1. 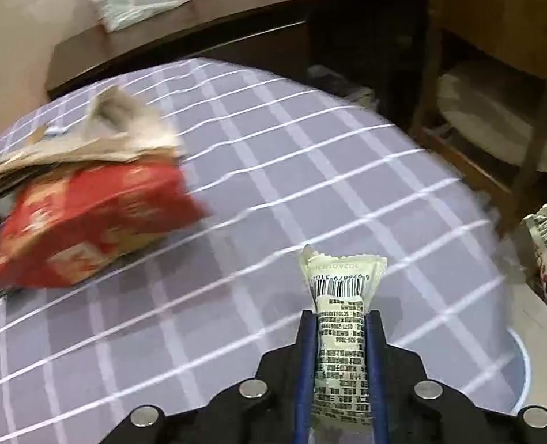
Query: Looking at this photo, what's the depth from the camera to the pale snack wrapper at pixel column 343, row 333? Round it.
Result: around 11 centimetres
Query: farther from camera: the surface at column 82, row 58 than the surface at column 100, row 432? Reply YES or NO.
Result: YES
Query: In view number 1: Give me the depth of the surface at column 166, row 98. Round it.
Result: around 30 centimetres
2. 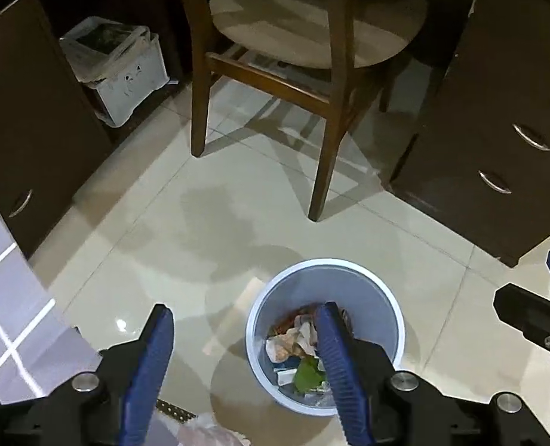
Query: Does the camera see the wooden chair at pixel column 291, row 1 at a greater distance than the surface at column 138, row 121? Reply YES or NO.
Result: NO
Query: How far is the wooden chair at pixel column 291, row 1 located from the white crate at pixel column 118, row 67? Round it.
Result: around 48 centimetres
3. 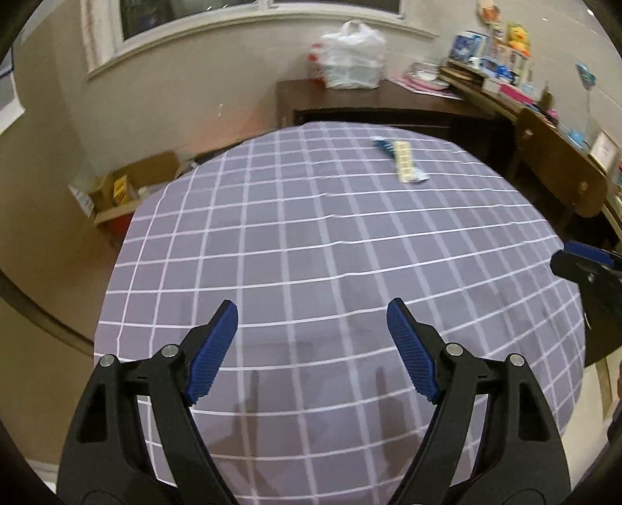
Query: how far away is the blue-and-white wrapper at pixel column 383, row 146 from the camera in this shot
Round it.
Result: around 33 centimetres
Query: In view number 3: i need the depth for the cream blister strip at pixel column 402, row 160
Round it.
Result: around 28 centimetres
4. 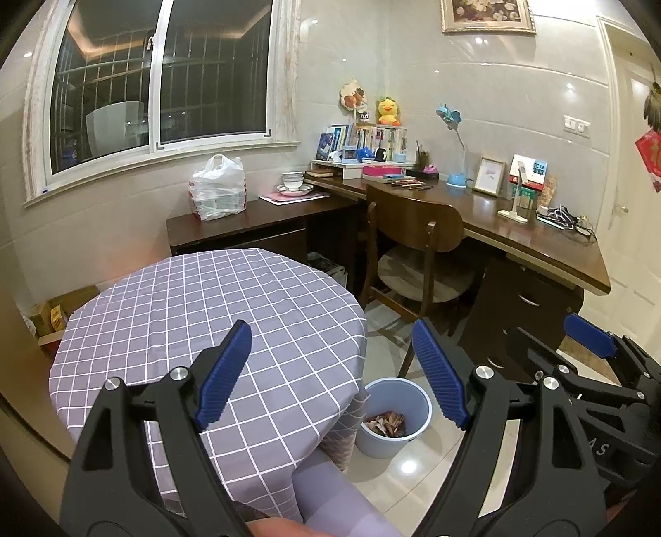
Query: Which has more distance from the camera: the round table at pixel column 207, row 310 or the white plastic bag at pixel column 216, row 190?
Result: the white plastic bag
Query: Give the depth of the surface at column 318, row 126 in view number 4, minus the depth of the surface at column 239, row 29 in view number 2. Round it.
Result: 79 centimetres
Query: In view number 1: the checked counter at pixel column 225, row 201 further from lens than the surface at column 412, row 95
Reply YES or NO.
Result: NO
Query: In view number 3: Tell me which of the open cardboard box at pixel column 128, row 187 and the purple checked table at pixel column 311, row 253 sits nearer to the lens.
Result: the purple checked table
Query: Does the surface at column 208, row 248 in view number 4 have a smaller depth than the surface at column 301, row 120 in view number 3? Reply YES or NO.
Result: NO
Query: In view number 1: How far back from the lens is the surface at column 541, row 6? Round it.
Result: around 36 centimetres
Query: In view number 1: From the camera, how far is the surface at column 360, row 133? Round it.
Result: around 23 centimetres
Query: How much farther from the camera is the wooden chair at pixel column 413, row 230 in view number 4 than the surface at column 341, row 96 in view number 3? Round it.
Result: 17 centimetres
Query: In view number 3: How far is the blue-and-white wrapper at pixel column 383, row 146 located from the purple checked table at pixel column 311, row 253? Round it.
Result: around 22 centimetres
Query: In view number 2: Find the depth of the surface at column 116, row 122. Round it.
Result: around 94 centimetres
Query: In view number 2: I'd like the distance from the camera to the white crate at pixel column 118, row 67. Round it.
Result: around 84 centimetres
